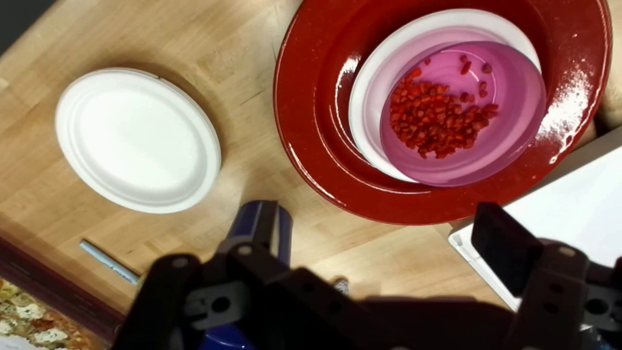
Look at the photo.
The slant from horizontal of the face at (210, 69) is 0°.
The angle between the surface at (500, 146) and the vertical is 33°.
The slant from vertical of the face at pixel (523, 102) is 18°.
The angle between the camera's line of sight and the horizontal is 56°.
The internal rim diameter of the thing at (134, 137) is 137 millimeters.
